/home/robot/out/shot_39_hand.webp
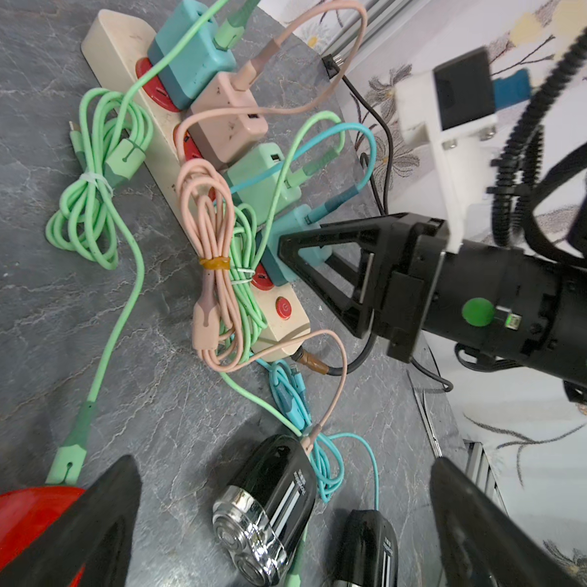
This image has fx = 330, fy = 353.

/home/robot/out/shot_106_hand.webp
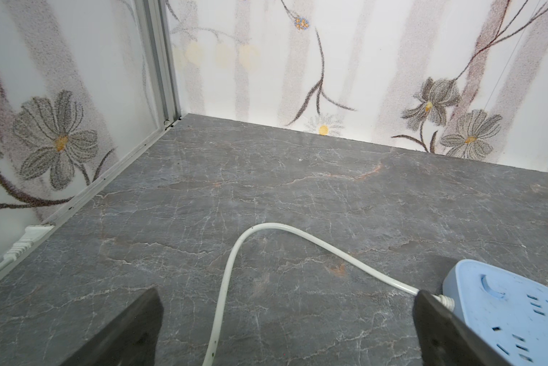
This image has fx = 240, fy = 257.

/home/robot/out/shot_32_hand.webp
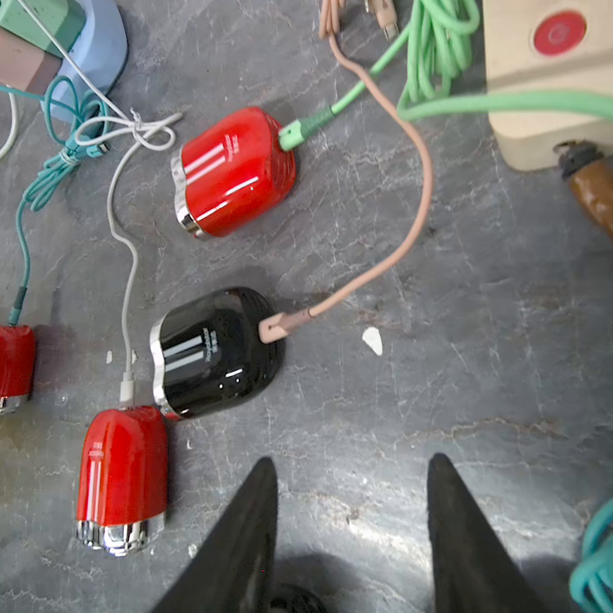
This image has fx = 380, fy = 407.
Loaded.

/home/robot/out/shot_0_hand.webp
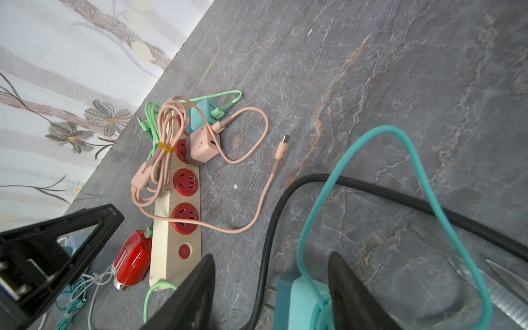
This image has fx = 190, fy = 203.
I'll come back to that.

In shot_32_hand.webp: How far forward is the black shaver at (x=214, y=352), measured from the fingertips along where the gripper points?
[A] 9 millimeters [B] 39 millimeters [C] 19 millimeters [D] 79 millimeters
D
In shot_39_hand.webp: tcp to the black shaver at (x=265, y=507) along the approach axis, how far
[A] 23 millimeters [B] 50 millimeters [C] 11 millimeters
B
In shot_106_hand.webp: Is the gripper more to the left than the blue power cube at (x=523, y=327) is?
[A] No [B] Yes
B
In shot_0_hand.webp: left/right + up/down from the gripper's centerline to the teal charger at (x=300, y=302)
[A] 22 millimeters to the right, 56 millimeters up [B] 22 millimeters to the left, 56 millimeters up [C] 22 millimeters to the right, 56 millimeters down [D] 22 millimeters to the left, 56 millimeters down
C
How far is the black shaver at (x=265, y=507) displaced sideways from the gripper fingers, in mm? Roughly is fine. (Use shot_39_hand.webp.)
12 millimeters to the left.
